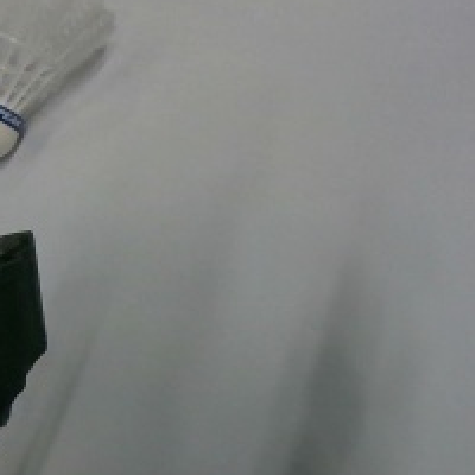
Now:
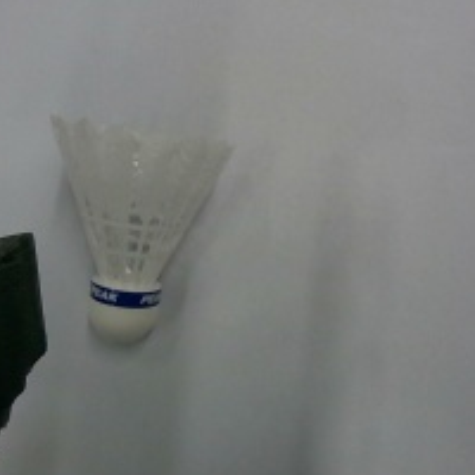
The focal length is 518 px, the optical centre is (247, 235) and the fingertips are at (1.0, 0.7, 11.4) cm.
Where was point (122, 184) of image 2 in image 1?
out of view
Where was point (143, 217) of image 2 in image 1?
[36, 39]
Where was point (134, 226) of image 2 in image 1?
[25, 44]
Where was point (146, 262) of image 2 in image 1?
[21, 83]
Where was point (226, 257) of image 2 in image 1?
[93, 121]
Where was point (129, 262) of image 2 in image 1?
[6, 77]
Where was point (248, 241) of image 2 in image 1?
[115, 112]
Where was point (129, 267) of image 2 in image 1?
[4, 81]
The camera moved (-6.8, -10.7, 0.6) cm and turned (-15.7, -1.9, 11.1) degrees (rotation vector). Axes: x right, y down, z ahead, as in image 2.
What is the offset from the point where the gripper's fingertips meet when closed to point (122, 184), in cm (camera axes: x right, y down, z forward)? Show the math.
In image 1: out of view, so can't triangulate
Depth by eye: about 16.5 cm
Right of the camera = (x - centre x) * depth / focal length = (122 - 247) * 16.5 / 518 = -4.0 cm
Down from the camera = (y - centre y) * depth / focal length = (184 - 235) * 16.5 / 518 = -1.6 cm
From the fingertips = (right, down, depth) - fingertips = (-4.0, -1.6, 16.5) - (1.0, 0.7, 11.4) = (-5.0, -2.3, 5.1) cm
Between the fingers? no
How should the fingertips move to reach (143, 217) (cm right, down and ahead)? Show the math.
In image 1: (36, 39)
Lens distortion: small
Without the rotation = (36, 39) rotated by (15.7, 1.9, -11.1) degrees = (-26, -89)
Disparity in y = -89 - 217 = -306 px
Pixels from centre = -89 - 235 = -324 px
Depth = (focal length * move down - pixels from centre * move ahead) / disparity = (518 * (-10.7) - (-324) * 0.6) / (-306) = (-5542.6 - (-194.4)) / (-306) = -5348.2 / (-306) = 17.5 cm
Right of the camera = (x - centre x) * depth / focal length = (143 - 247) * 17.5 / 518 = -3.5 cm
Down from the camera = (y - centre y) * depth / focal length = (217 - 235) * 17.5 / 518 = -0.6 cm
From the fingertips = (right, down, depth) - fingertips = (-3.5, -0.6, 17.5) - (1.0, 0.7, 11.4) = (-4.5, -1.3, 6.1) cm
Between the fingers? no
